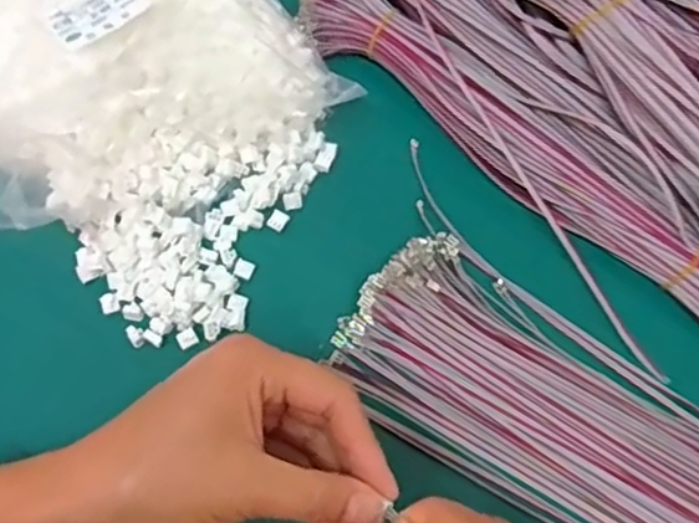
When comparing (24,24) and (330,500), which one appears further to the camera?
(24,24)

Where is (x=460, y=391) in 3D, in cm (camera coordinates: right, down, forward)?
(5.4, 6.4, 39.0)

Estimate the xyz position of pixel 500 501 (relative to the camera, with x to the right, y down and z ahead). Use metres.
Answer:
(0.073, 0.117, 0.391)

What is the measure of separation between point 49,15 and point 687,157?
333 mm

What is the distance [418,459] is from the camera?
15.58 inches

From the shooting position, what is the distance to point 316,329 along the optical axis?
39.9 cm

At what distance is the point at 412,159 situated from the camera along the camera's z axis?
0.439 m

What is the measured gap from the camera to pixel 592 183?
40.8cm

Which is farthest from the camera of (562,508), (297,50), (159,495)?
(297,50)

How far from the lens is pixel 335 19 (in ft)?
1.434

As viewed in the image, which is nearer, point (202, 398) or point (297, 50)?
point (202, 398)

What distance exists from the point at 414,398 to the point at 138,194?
17.5 centimetres

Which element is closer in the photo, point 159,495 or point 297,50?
point 159,495

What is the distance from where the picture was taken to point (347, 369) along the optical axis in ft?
1.295

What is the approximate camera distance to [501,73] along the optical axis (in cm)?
41.2

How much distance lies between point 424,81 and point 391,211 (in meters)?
0.074

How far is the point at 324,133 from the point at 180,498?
0.225 meters

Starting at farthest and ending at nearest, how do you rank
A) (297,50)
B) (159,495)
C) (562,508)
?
(297,50) > (562,508) > (159,495)

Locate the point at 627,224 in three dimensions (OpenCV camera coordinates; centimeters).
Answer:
(14.3, -2.0, 40.8)

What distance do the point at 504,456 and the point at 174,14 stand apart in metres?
0.287

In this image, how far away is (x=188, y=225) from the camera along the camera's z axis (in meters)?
0.402

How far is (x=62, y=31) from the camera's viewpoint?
38.6 centimetres

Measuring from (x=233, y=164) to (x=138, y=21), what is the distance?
3.55 inches
